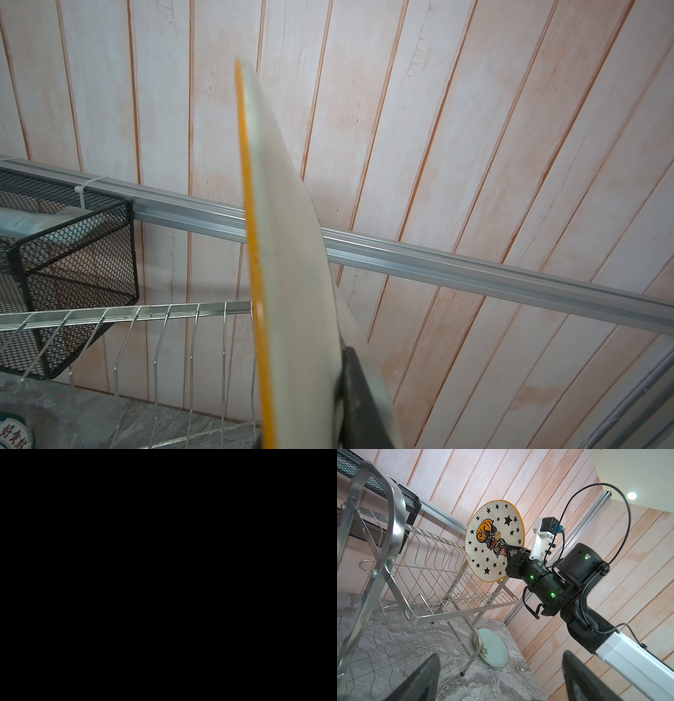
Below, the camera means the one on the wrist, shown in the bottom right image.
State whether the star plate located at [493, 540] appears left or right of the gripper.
left
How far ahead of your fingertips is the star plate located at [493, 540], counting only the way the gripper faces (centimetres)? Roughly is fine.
34
